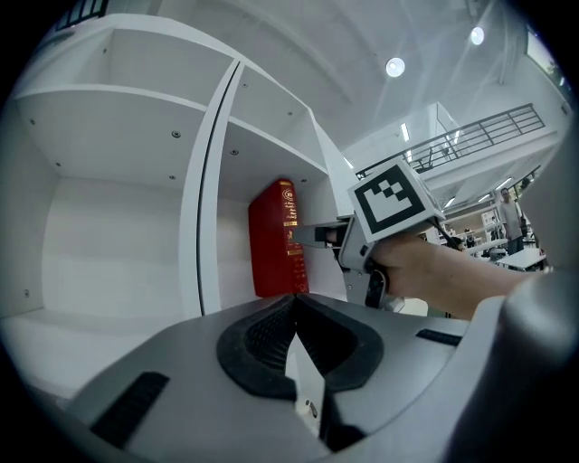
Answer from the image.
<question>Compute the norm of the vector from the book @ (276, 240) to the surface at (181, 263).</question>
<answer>0.205m</answer>
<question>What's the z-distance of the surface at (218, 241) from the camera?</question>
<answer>0.329m</answer>
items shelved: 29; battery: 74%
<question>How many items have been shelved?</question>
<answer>29 items</answer>
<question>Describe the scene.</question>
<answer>A gripper camera looks up at white shelving that is mostly empty. A hand-held gripper with a black-and-white marker is next to a red item with gold lettering on a shelf. Behind it is a bright room with a high ceiling, a railed upper level and a person in the distance.</answer>
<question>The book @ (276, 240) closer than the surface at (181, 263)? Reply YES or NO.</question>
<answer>NO</answer>
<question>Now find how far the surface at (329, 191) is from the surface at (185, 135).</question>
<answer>0.314m</answer>
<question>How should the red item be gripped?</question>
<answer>Firmly by its sides, keeping it upright</answer>
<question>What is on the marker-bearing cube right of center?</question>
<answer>A black-and-white square pattern</answer>
